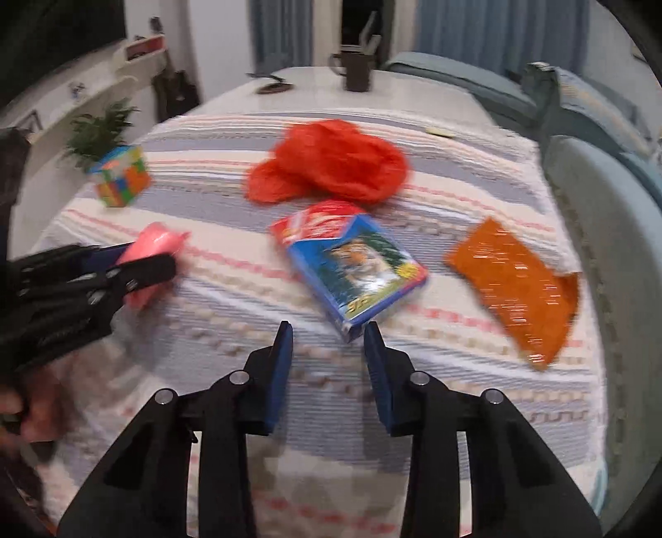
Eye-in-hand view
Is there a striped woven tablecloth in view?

Yep.

